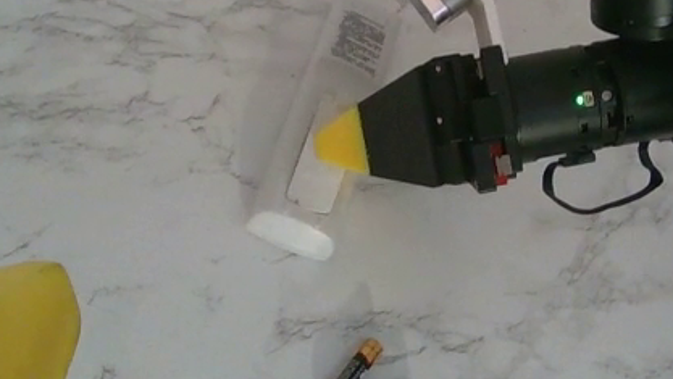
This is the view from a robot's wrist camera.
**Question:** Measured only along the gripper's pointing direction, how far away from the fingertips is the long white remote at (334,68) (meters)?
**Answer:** 0.291 m

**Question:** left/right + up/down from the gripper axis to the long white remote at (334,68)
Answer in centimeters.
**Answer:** Left: 4.0 cm, then down: 10.5 cm

